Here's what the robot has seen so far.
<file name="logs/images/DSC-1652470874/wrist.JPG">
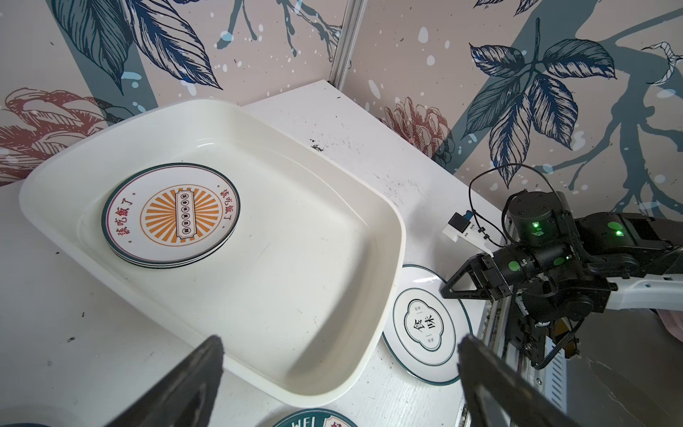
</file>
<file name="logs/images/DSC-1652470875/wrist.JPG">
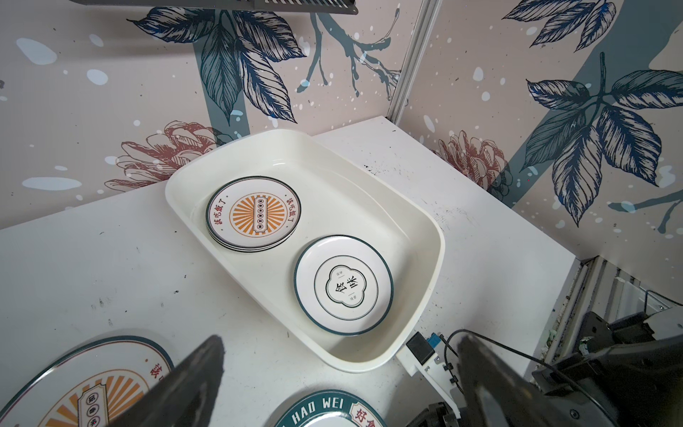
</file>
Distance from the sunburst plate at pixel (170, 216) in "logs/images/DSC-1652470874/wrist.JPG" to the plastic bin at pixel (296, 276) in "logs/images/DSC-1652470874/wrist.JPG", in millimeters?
217 mm
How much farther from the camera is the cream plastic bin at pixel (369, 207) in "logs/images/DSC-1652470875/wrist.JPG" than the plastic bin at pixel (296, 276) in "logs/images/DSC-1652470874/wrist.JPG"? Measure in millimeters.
151 mm
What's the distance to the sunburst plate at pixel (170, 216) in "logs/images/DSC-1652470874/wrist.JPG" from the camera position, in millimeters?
379 mm
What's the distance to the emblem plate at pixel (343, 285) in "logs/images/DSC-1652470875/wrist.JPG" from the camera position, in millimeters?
442 mm
